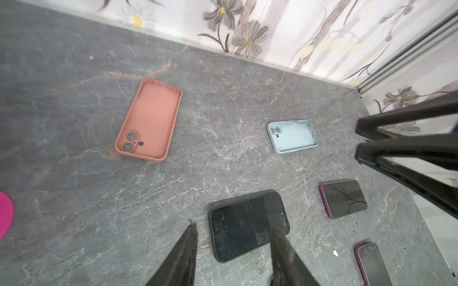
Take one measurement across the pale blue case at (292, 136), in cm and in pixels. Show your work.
True size ~ 7.8 cm
Edges: (289, 120), (295, 150)
Size in the image = sqrt((295 - 289)**2 + (150 - 120)**2) = 31 px
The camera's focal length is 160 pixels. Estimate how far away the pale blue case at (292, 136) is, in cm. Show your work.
Depth = focal length * true size / size in the image = 160 * 7.8 / 31 = 40.3 cm
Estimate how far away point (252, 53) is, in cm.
49.9
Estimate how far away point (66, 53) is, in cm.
27.7
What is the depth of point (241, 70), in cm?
43.8
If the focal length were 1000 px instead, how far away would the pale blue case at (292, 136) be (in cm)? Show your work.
Depth = focal length * true size / size in the image = 1000 * 7.8 / 31 = 251.6 cm
